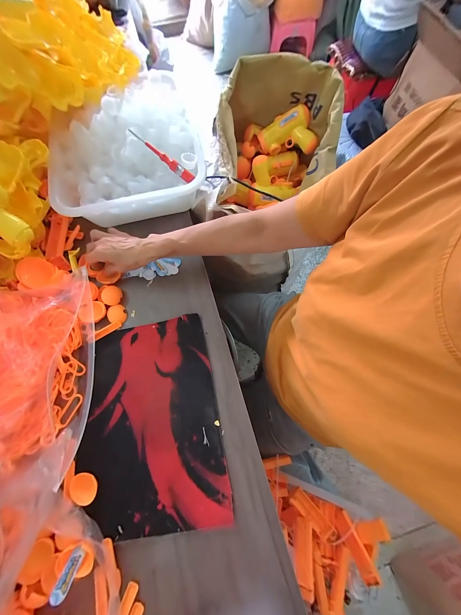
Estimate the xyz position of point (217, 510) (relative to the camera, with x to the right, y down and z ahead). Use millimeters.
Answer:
(-19, 296, 311)

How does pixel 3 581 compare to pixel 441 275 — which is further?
pixel 3 581

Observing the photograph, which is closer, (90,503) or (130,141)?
(90,503)

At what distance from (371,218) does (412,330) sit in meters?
0.108

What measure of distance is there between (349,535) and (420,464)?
1.548 ft

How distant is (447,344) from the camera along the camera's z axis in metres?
0.141

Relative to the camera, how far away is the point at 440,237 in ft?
0.493

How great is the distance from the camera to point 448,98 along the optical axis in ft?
0.536

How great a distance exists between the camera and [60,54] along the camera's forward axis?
413mm

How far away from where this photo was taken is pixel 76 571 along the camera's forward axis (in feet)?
0.913

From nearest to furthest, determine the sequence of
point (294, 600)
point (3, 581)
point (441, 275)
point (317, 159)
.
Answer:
1. point (441, 275)
2. point (3, 581)
3. point (294, 600)
4. point (317, 159)

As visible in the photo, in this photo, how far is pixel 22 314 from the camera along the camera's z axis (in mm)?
350

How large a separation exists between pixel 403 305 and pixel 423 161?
0.374 feet

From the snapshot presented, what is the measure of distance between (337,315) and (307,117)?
646 mm

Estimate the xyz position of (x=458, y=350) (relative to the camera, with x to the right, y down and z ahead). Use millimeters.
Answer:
(146, 27, 136)

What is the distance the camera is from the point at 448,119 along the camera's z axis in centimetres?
16.0

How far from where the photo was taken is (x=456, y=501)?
6.09 inches

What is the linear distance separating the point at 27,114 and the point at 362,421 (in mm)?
777

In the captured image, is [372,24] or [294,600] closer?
[294,600]

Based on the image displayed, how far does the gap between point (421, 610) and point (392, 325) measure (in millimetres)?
1294

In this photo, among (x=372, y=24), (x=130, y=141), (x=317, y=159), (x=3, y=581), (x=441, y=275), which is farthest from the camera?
(x=372, y=24)

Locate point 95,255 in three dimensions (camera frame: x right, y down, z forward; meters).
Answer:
(-0.242, -0.093, 0.380)

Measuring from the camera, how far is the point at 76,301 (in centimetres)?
39.0
